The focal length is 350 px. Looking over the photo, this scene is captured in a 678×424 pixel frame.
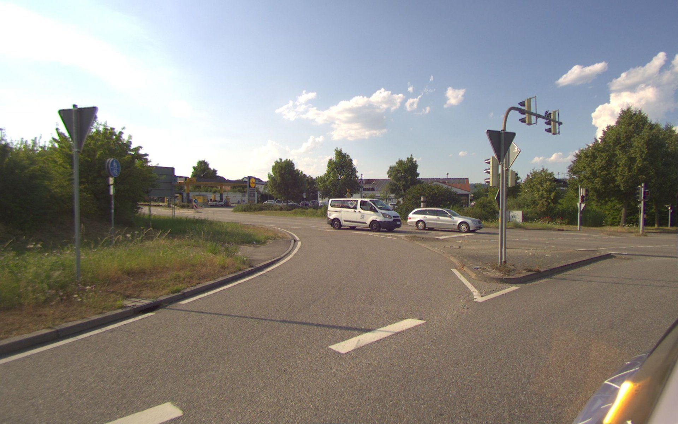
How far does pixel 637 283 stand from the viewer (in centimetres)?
690

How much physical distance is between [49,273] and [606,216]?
152 ft

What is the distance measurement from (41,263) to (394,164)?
47980 mm

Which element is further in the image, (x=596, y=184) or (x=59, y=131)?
(x=596, y=184)

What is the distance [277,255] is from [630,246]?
13915mm

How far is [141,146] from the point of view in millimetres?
19902

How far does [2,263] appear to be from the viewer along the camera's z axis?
5.81 meters

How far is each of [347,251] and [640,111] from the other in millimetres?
30920

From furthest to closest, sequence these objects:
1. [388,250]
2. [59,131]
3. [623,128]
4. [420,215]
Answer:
1. [623,128]
2. [420,215]
3. [59,131]
4. [388,250]

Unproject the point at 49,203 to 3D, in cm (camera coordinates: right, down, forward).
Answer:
(-1040, -16, 1281)

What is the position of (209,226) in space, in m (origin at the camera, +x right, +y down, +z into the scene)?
(-6.88, 0.99, 19.35)

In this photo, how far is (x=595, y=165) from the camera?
1143 inches

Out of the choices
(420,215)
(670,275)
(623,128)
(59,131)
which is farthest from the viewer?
(623,128)

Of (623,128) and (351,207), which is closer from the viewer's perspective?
(351,207)

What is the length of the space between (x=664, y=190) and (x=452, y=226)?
20297mm

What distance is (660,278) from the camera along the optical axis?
7.50 metres

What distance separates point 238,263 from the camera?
826 centimetres

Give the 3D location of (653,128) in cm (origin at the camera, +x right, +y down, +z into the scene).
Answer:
(2479, -595, 2725)

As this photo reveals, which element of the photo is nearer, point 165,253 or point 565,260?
point 165,253

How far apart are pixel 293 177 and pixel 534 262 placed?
4851 centimetres

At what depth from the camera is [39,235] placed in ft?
41.0

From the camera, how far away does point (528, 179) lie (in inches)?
1537

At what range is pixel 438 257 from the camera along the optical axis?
33.9 ft
